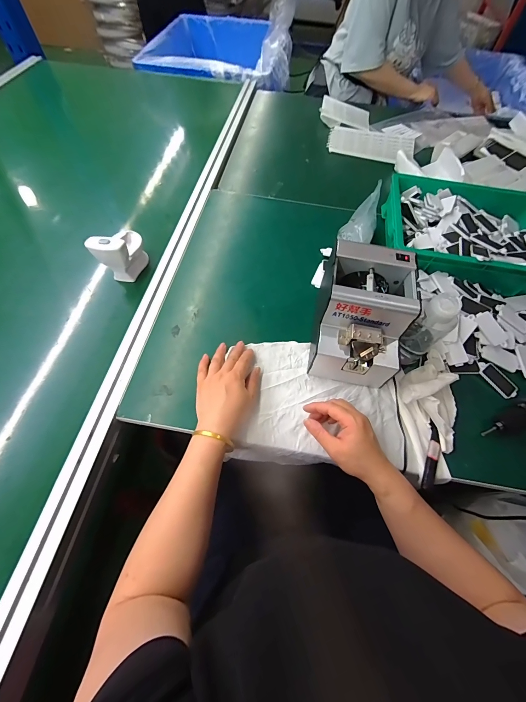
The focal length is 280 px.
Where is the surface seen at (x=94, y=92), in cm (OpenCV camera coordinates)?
(-87.1, -133.2, 145.4)

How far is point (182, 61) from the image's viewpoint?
1.01 meters

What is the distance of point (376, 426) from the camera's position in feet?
1.46

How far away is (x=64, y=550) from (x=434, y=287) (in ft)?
2.36

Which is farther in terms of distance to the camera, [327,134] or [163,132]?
[163,132]

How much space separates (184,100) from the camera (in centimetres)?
168.3

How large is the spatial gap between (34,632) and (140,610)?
188 millimetres

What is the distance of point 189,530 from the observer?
337 mm

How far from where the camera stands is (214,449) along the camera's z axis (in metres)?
0.38

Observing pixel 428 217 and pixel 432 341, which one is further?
pixel 428 217

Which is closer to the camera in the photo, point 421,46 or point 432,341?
point 432,341

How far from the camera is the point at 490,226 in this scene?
624 millimetres

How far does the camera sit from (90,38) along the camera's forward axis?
177.2 centimetres

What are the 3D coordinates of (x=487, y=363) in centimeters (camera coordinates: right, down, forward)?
(39.8, 2.2, 49.8)

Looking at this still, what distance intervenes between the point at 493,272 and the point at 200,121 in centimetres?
198.7

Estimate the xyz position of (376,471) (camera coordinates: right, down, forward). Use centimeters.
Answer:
(15.1, 16.0, 37.2)

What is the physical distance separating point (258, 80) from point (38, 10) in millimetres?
1664

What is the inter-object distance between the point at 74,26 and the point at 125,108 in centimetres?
69.0

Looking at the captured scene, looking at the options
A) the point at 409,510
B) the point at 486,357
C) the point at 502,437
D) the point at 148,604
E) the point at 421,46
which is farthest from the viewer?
the point at 421,46

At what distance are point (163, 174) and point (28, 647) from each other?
2359mm

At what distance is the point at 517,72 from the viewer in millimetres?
1152

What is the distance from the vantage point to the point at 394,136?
830 millimetres

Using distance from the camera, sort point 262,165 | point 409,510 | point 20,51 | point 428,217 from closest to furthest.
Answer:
point 409,510, point 428,217, point 262,165, point 20,51
